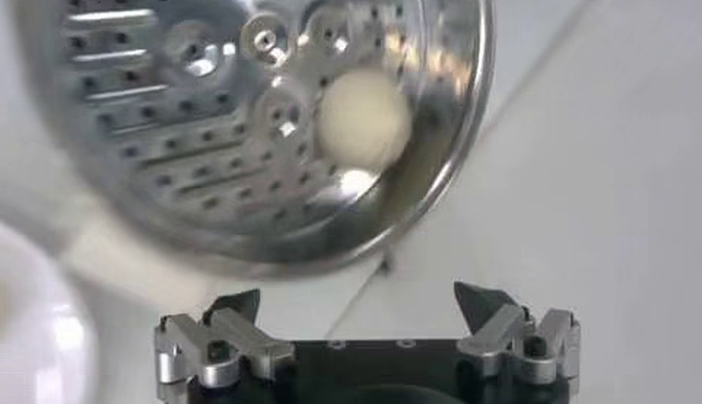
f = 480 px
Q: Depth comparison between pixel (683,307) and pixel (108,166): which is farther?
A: pixel (683,307)
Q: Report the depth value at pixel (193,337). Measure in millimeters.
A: 157 mm
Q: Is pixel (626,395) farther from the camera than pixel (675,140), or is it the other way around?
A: pixel (675,140)
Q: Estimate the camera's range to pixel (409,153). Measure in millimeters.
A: 368 mm
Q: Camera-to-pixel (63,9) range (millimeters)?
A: 260 mm
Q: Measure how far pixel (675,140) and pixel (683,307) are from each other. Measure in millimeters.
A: 185 mm
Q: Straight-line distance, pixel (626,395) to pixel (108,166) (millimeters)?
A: 390 mm
